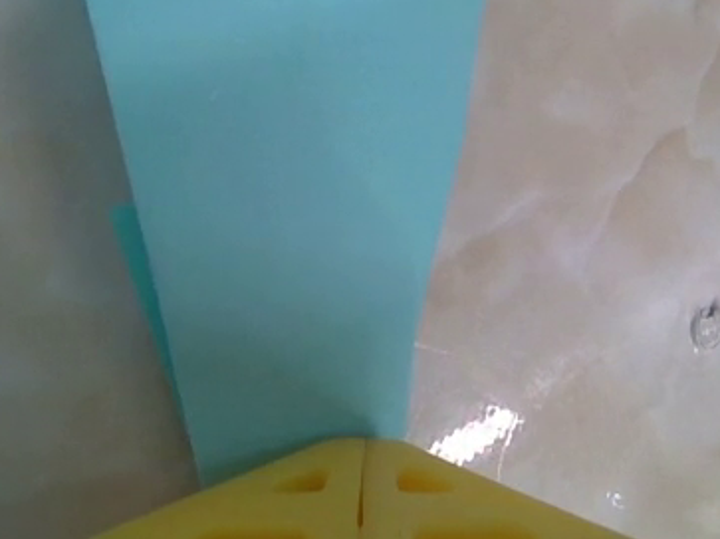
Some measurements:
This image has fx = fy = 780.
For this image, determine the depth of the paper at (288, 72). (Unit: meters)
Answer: Close to 0.083 meters.
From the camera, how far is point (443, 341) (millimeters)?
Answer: 101 millimeters or so.
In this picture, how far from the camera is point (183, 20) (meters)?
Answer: Point (183, 20) sits about 0.078 meters away.
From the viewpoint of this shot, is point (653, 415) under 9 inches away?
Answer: yes
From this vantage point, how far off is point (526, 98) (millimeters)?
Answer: Depth: 103 millimeters.
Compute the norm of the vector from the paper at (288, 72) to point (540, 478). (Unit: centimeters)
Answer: Around 6.5 centimeters, point to point.
